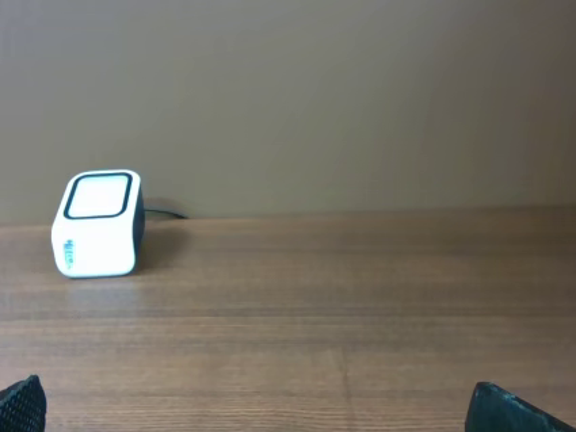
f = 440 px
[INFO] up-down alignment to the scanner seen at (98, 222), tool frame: Down 109 millimetres
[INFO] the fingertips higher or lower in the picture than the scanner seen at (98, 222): Lower
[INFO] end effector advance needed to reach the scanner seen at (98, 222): 372 millimetres
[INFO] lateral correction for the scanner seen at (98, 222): Left
